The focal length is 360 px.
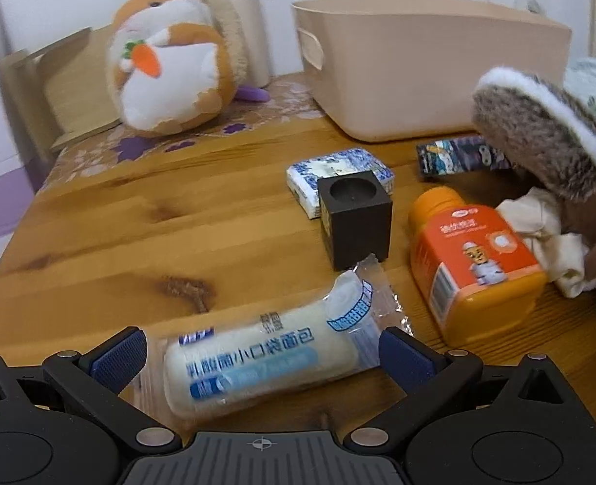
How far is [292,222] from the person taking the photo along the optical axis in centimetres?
24.2

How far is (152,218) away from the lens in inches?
10.40

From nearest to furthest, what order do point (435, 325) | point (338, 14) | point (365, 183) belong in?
point (435, 325)
point (365, 183)
point (338, 14)

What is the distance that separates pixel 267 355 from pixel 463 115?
0.909 ft

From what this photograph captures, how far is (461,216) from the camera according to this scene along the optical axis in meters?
0.171

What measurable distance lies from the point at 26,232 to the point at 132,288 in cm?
17.4

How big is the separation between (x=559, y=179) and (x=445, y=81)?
156 mm

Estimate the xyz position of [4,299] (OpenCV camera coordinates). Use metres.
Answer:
(-0.224, 0.045, 0.209)

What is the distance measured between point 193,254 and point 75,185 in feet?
0.685

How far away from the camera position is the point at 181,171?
318 millimetres

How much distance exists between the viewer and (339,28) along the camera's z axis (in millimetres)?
241

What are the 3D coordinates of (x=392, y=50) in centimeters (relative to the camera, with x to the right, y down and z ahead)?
(7.5, -14.5, 24.4)

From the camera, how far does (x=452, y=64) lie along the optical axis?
0.840 ft

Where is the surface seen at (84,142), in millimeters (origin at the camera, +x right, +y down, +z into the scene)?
(-294, -141, 428)

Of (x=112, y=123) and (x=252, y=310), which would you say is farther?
(x=112, y=123)

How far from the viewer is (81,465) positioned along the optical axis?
4.5cm

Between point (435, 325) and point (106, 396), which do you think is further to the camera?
point (435, 325)

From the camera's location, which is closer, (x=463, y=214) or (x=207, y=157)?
(x=463, y=214)

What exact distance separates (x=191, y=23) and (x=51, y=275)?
0.279 metres

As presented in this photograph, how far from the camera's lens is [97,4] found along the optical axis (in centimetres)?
37.5

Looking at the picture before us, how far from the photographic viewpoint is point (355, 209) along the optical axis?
0.578 ft

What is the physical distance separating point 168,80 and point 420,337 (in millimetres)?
313

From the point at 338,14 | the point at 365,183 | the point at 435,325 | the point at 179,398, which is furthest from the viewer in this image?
the point at 338,14
